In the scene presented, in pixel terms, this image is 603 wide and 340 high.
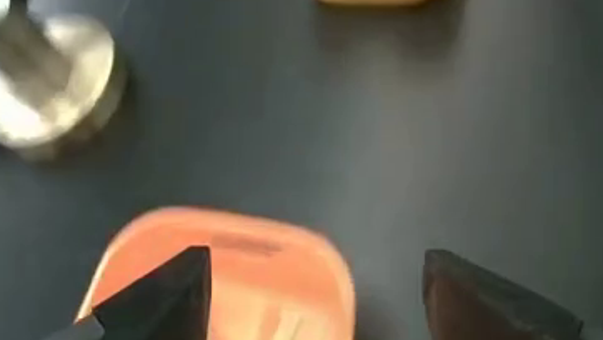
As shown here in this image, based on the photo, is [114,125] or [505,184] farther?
[114,125]

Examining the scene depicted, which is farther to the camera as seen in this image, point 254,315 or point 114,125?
point 114,125

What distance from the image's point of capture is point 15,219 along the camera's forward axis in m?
0.32

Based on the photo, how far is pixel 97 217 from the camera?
0.31 meters

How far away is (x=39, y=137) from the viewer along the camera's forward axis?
323 millimetres

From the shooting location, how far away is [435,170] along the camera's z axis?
0.28 metres

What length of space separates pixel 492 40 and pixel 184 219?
20.6 cm

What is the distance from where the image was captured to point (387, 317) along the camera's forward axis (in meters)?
0.24

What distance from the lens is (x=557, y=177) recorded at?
0.867ft

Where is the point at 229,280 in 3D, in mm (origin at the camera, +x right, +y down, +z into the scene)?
(-35, 54, 259)

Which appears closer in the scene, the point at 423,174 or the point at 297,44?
the point at 423,174

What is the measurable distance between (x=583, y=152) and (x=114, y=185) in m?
0.25

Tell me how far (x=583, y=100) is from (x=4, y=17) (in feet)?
1.03

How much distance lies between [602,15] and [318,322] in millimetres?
231

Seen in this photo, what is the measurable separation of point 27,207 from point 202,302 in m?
0.28

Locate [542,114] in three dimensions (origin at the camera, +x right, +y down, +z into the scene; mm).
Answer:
(123, -29, 284)

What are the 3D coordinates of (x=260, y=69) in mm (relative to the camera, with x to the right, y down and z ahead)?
(-26, -63, 341)

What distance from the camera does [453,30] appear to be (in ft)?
1.07

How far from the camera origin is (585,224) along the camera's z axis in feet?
0.82

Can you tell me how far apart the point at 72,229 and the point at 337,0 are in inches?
8.53

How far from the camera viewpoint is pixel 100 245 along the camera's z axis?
0.971ft
